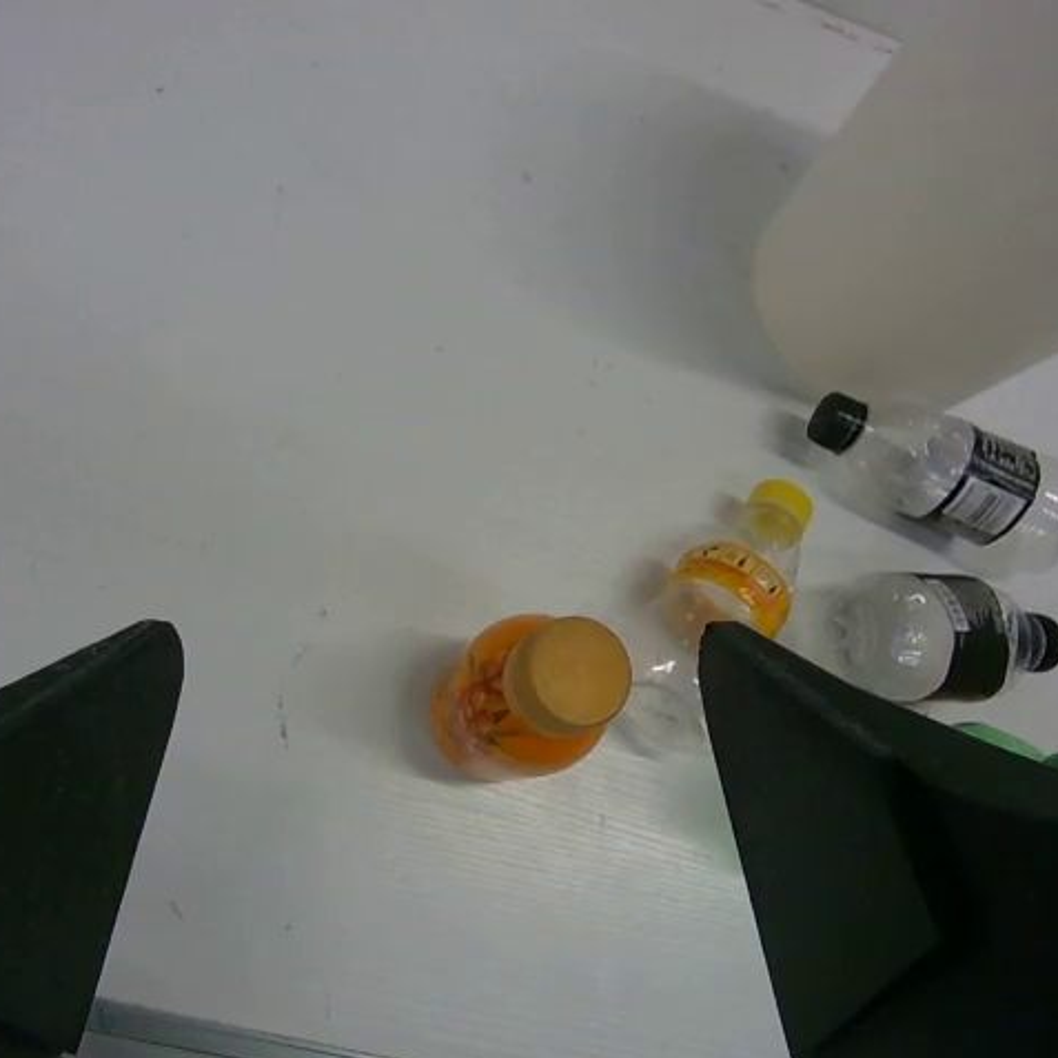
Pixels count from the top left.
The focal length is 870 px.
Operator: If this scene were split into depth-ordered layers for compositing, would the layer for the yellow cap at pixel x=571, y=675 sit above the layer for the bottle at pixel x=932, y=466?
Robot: Yes.
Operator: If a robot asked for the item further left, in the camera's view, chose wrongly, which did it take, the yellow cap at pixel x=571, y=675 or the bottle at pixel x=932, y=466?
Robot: The bottle.
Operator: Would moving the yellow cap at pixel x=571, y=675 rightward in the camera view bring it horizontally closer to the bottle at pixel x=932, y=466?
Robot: Yes.
